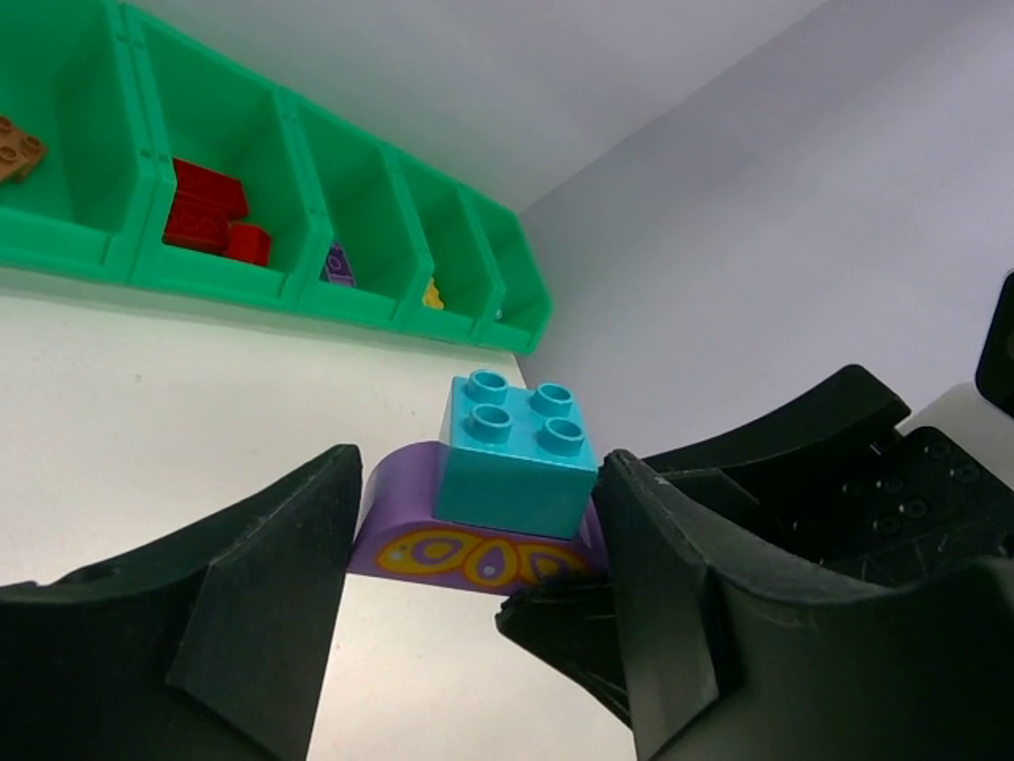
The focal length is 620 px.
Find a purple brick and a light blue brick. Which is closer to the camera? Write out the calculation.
Purple brick: at (336, 270), depth: about 53.5 cm
Light blue brick: at (518, 466), depth: about 12.3 cm
Compare the depths: 12.3 < 53.5
Closer to the camera: light blue brick
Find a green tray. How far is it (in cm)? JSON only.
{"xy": [68, 59], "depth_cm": 39.1}
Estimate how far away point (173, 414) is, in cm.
38.2
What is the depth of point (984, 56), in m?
0.59
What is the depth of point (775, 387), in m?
0.68
